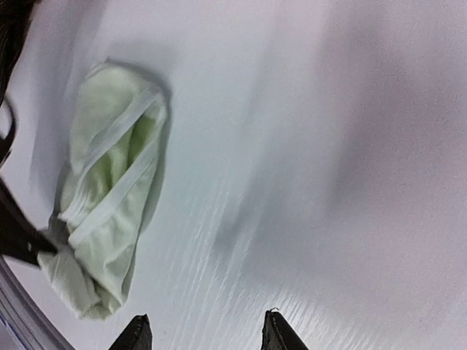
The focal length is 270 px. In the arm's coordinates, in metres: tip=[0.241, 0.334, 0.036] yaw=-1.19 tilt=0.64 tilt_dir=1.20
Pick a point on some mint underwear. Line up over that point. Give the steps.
Mint underwear: pixel (112, 205)
Where the gripper would land: (247, 288)
Error right in the image ≈ -0.073 m
Error up in the image ≈ 0.042 m
Image right, in the arm's axes = (cos(yaw), sin(yaw)) = (cos(-1.19), sin(-1.19)) = (0.372, -0.928)
Image up, in the arm's axes = (-sin(yaw), cos(yaw)) = (0.928, 0.372)
Move = error right × image right + error up × image up = -0.073 × (0.372, -0.928) + 0.042 × (0.928, 0.372) = (0.012, 0.083) m
Goal = tip + move = (0.241, 0.334) + (0.012, 0.083) = (0.253, 0.417) m
Distance to move = √(0.012² + 0.083²) = 0.084 m
Lined up before the move (within 0.02 m)? 0.084 ≥ 0.02, so no
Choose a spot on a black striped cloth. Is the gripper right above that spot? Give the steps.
Black striped cloth: pixel (4, 32)
Where the gripper would land: (247, 288)
Error right in the image ≈ -0.276 m
Error up in the image ≈ 0.238 m
Image right, in the arm's axes = (cos(yaw), sin(yaw)) = (cos(-1.19), sin(-1.19)) = (0.372, -0.928)
Image up, in the arm's axes = (-sin(yaw), cos(yaw)) = (0.928, 0.372)
Move = error right × image right + error up × image up = -0.276 × (0.372, -0.928) + 0.238 × (0.928, 0.372) = (0.118, 0.345) m
Goal = tip + move = (0.241, 0.334) + (0.118, 0.345) = (0.359, 0.679) m
Distance to move = √(0.118² + 0.345²) = 0.365 m
Lined up (within 0.02 m)? 0.365 ≥ 0.02, so no
